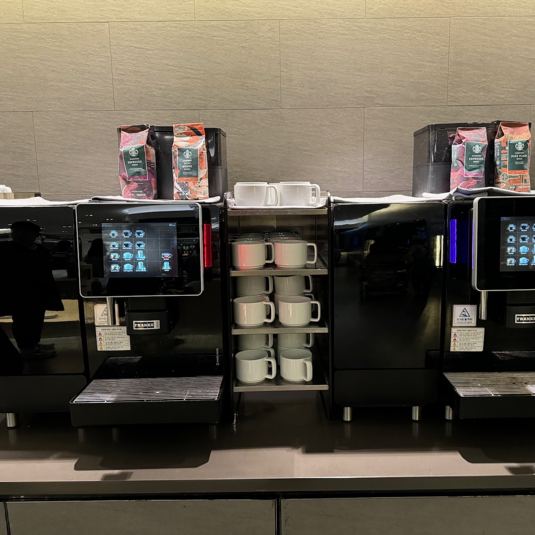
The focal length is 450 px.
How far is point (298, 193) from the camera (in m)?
1.282
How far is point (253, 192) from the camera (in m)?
1.287
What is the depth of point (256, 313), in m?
1.330
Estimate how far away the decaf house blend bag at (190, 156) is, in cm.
133.3
